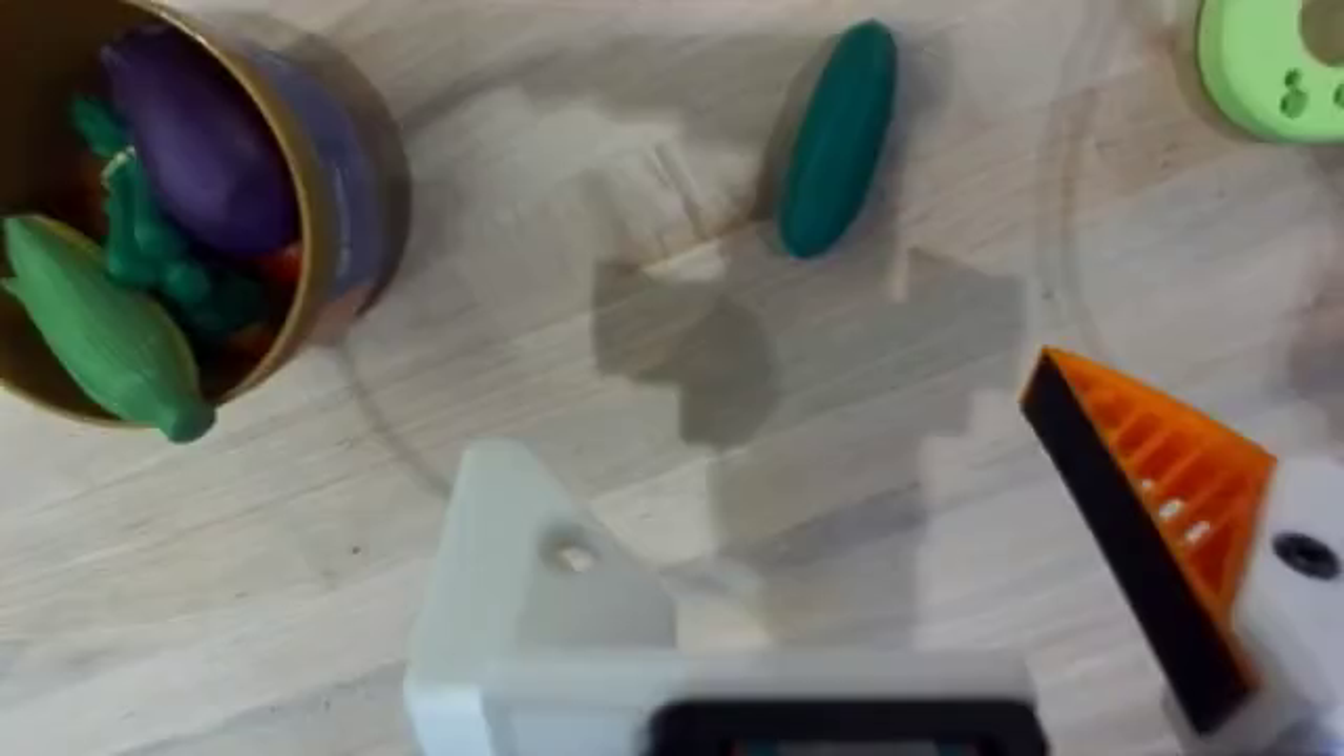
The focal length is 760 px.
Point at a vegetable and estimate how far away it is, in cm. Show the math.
Location: (838, 137)
Edge pixels: (796, 127), (881, 152)
Span in pixels = √((881 - 796)² + (152 - 127)²) = 89 px
Actual span ≈ 3.5 cm
Depth = focal length × actual span / span in pixels = 760 × 3.5 / 89 = 29.9 cm
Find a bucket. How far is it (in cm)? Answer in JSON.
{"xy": [345, 200], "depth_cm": 28.1}
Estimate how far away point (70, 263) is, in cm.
25.5
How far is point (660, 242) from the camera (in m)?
0.340
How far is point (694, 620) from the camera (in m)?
0.365
